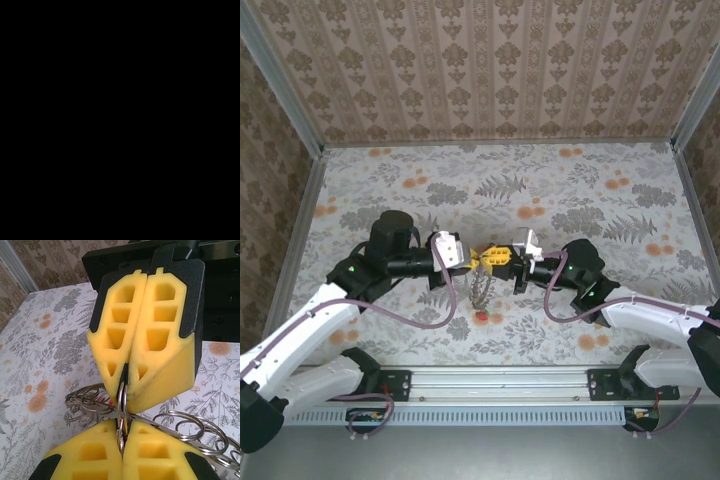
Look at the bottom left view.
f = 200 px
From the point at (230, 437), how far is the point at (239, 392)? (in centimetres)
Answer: 8.6 cm.
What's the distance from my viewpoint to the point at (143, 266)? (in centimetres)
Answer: 10.2 cm.
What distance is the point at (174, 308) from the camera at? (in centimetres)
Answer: 8.4 cm.
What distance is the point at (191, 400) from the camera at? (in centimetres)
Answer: 33.8 cm.
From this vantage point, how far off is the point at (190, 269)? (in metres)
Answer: 0.087 m.
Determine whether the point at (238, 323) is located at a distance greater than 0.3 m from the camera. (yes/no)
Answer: No.
